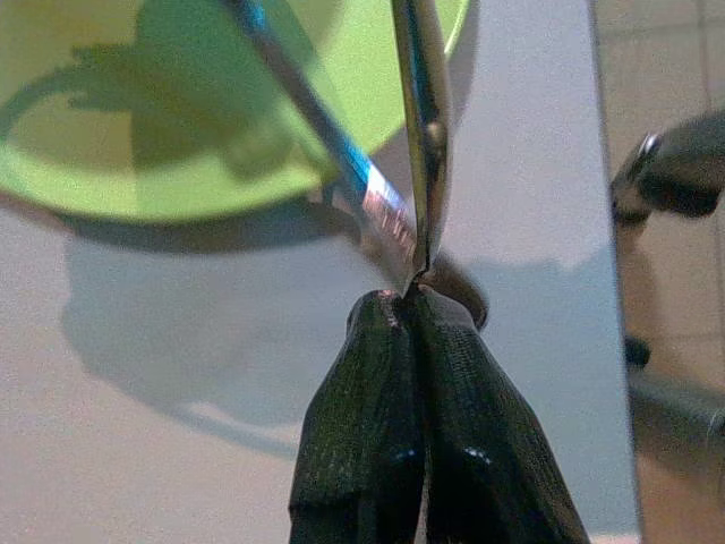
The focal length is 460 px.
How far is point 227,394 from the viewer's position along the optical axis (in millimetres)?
167

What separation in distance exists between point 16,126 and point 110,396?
0.340 ft

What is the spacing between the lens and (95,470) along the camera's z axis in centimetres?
17.2

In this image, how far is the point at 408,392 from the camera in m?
0.07

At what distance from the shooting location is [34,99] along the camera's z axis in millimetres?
163

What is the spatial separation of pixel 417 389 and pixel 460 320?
17 millimetres

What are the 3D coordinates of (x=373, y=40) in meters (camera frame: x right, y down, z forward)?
(0.003, -0.081, 0.155)

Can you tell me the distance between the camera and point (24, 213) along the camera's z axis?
168 mm

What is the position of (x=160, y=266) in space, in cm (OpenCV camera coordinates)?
(-7.5, -0.3, 16.6)

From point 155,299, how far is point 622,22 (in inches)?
37.26

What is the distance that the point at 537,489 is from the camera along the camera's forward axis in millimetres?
57

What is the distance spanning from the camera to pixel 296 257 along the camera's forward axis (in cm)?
16.3

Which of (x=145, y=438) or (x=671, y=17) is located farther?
(x=671, y=17)

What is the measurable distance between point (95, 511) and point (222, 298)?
9.6 centimetres

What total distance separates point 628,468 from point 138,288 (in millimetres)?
184

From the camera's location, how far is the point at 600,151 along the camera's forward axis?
157 millimetres

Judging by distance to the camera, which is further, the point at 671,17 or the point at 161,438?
the point at 671,17

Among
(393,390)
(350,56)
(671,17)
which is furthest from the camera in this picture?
(671,17)

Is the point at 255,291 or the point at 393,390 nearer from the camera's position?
the point at 393,390

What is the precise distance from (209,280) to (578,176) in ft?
0.45

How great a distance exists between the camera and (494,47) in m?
0.16

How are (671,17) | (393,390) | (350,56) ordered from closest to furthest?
(393,390), (350,56), (671,17)

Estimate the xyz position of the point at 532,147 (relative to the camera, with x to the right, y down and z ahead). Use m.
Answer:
(0.059, -0.045, 0.159)
